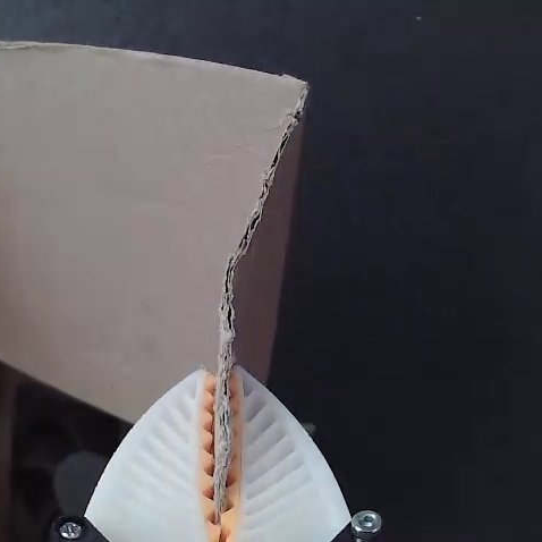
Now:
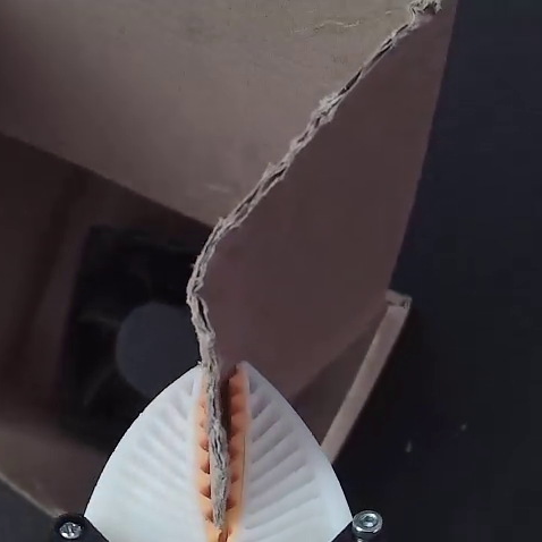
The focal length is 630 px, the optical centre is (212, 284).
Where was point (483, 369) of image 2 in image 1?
[392, 484]
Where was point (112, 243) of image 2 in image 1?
[41, 399]
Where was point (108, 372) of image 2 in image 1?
[52, 508]
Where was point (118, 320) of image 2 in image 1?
[55, 464]
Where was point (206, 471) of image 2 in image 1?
moved
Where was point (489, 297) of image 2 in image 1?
[392, 419]
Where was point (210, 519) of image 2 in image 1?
moved
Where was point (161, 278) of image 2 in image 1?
[85, 429]
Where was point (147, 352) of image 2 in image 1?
[82, 491]
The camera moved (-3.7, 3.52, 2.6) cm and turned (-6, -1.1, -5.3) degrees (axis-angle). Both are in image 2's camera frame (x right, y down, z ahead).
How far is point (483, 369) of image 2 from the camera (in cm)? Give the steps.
In image 1: (392, 484)
Lens distortion: too large to triangulate
Estimated depth ≈ 24.7 cm
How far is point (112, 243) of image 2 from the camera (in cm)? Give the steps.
In image 1: (41, 399)
Lens distortion: too large to triangulate
Estimated depth ≈ 26.9 cm
